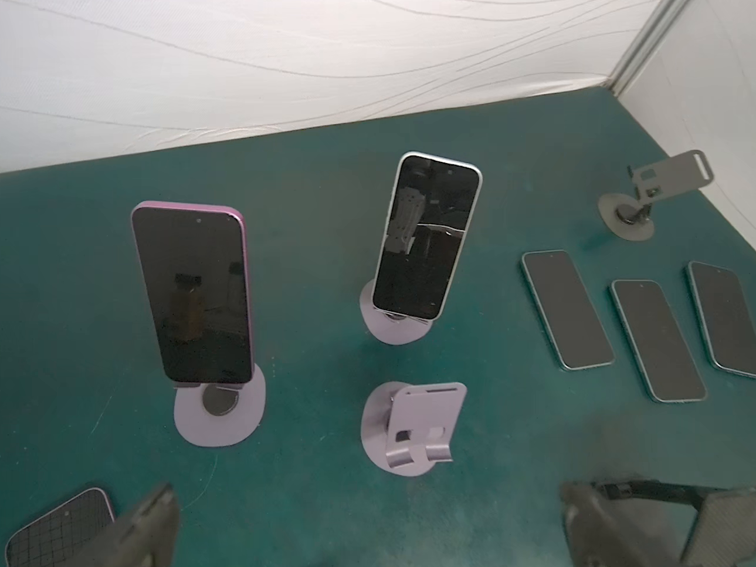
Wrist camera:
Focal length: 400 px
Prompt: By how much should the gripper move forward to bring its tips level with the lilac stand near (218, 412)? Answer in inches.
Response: Roughly 8.5 in.

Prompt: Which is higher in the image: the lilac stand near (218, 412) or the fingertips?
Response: The lilac stand near (218, 412).

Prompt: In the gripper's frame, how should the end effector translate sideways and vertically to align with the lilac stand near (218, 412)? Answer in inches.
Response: Left by 5.5 in, then down by 7.0 in.

